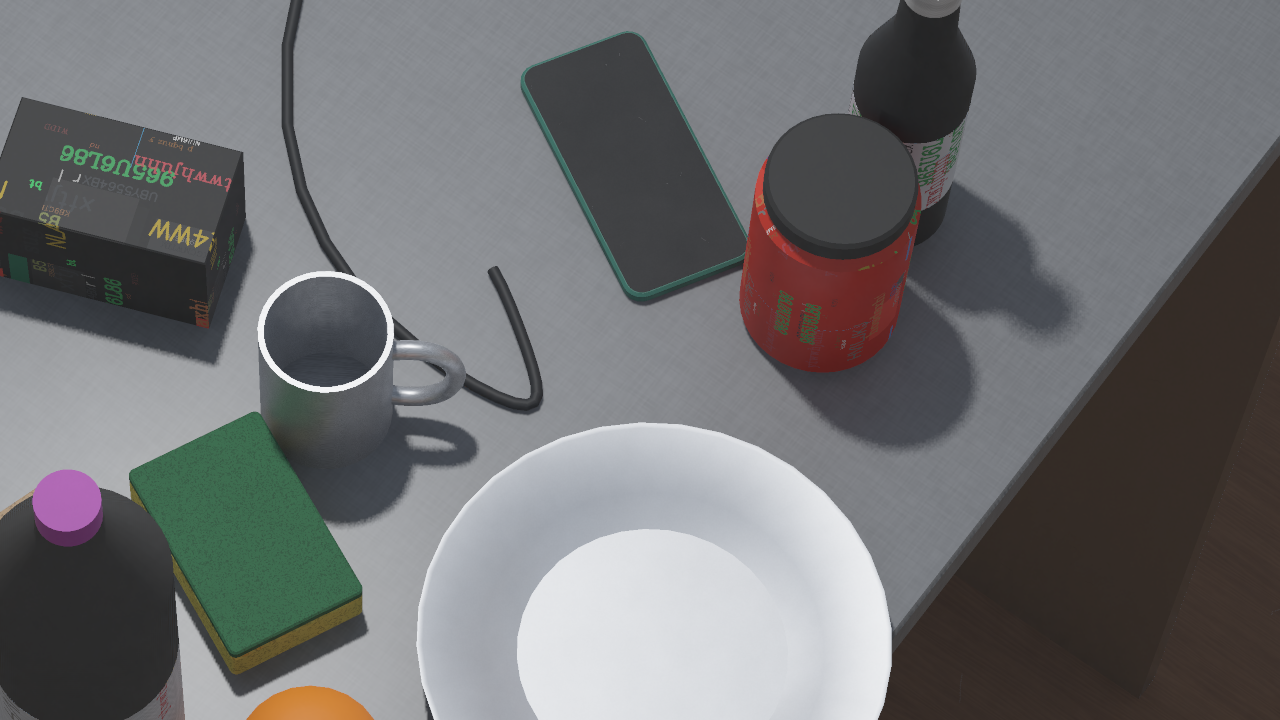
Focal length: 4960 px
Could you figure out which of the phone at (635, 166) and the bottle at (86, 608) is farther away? phone
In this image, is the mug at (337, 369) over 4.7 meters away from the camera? no
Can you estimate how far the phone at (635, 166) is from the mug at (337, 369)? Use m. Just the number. 0.20
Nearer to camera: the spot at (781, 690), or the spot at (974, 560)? spot at (781, 690)
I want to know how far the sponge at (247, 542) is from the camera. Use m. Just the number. 2.48
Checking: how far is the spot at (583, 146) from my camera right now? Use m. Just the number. 2.61
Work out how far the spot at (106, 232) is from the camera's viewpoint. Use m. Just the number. 2.50
